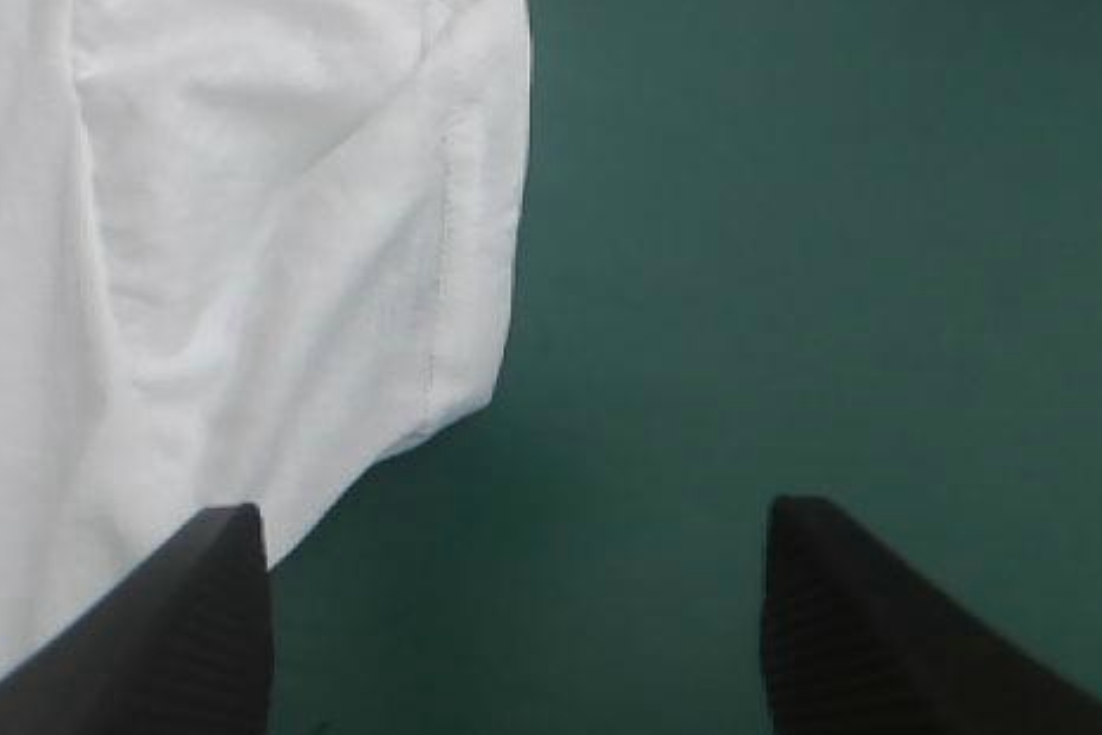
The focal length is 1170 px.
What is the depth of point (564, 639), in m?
0.28
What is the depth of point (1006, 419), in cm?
29.3
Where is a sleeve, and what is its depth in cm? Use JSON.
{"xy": [299, 36], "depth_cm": 26.2}
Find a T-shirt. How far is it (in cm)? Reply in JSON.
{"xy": [131, 62], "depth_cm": 26.3}
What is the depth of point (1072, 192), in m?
0.30
